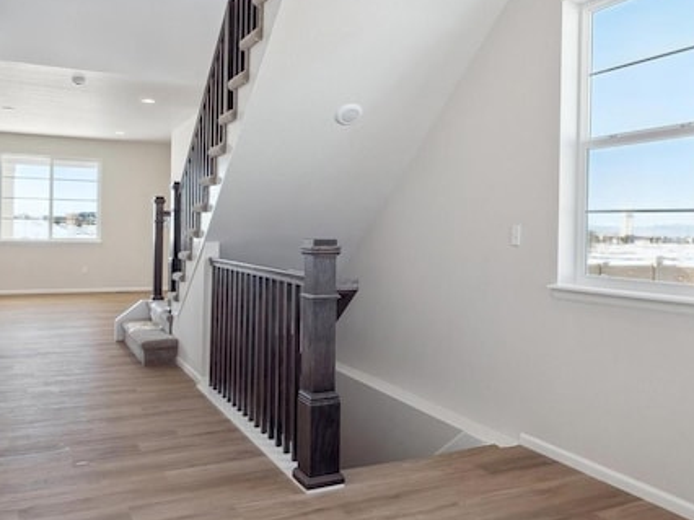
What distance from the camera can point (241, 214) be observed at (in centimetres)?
441

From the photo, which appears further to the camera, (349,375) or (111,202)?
(111,202)

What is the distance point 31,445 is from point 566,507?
2.56m

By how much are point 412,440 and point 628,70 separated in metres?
2.56

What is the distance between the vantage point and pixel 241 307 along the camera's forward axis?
400 cm

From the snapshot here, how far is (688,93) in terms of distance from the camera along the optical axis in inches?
104

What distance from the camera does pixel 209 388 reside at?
4.57m

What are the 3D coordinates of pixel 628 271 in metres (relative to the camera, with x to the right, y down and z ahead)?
(1.26, 0.05, 2.91)

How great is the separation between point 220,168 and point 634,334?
259 centimetres

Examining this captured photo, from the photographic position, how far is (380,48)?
3490 millimetres

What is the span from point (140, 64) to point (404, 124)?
3595mm

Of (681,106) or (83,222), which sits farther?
(83,222)

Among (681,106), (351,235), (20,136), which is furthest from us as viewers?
(20,136)

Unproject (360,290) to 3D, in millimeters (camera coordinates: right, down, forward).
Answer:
(109, 233, 5047)

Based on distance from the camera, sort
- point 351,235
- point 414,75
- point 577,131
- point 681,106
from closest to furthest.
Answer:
1. point 681,106
2. point 577,131
3. point 414,75
4. point 351,235

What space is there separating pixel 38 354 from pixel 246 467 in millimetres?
3487

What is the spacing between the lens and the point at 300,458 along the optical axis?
2.90m

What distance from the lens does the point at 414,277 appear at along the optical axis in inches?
172

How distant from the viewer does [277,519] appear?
8.23 ft

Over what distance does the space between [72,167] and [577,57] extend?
9967 mm

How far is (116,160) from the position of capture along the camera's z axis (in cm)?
1155

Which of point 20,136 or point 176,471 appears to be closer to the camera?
point 176,471

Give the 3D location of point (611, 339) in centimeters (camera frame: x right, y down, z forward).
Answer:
(116, 35, 287)
